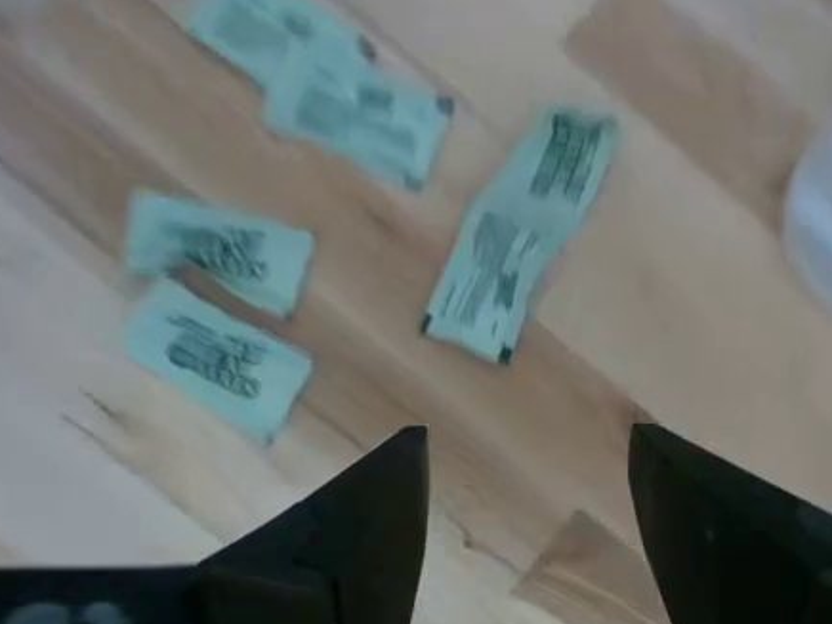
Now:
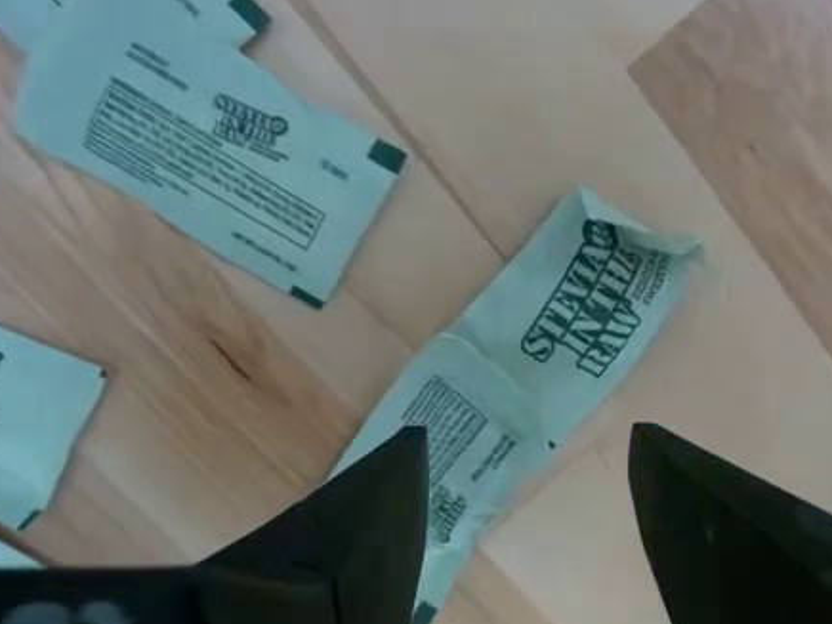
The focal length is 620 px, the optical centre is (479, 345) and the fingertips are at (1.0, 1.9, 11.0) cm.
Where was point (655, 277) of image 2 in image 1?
[595, 141]
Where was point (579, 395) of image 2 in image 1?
[567, 214]
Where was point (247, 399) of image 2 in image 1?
[390, 243]
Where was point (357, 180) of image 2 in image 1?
[430, 120]
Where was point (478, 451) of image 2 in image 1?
[519, 244]
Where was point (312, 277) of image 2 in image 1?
[415, 172]
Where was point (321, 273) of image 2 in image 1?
[418, 169]
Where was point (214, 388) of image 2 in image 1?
[372, 238]
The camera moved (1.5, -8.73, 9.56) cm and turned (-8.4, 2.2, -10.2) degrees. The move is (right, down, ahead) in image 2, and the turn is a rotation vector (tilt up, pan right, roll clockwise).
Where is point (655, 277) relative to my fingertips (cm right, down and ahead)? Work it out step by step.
Same point in image 1: (595, 141)
Lens distortion: small
With the camera's turn undone = (595, 141) rotated by (8.4, -2.2, 10.2) degrees = (621, 61)
Shift in y = 61 - 277 = -216 px
Pixels from centre = 61 - 345 = -284 px
Depth = (focal length * move down - pixels from centre * move ahead) / shift = (620 * (-8.73) - (-284) * 9.56) / (-216) = (-5412.6 - (-2715.04)) / (-216) = -2697.56 / (-216) = 12.5 cm
Right of the camera = (x - centre x) * depth / focal length = (655 - 479) * 12.5 / 620 = 3.5 cm
Down from the camera = (y - centre y) * depth / focal length = (277 - 345) * 12.5 / 620 = -1.4 cm
Offset = (right, down, depth) - fingertips = (3.5, -1.4, 12.5) - (1.0, 1.9, 11.0) = (2.5, -3.3, 1.5) cm
Is that point where the fingertips would close? no
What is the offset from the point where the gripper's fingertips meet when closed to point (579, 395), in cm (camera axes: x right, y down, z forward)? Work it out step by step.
Same point in image 1: (567, 214)
Lens distortion: small
With the camera's turn undone = (567, 214) rotated by (8.4, -2.2, 10.2) degrees = (577, 133)
Shift in y = 133 - 395 = -262 px
Pixels from centre = 133 - 345 = -212 px
Depth = (focal length * move down - pixels from centre * move ahead) / shift = (620 * (-8.73) - (-212) * 9.56) / (-262) = (-5412.6 - (-2026.72)) / (-262) = -3385.88 / (-262) = 12.9 cm
Right of the camera = (x - centre x) * depth / focal length = (579 - 479) * 12.9 / 620 = 2.1 cm
Down from the camera = (y - centre y) * depth / focal length = (395 - 345) * 12.9 / 620 = 1.0 cm
Offset = (right, down, depth) - fingertips = (2.1, 1.0, 12.9) - (1.0, 1.9, 11.0) = (1.1, -0.9, 1.9) cm
Is that point where the fingertips would close? no
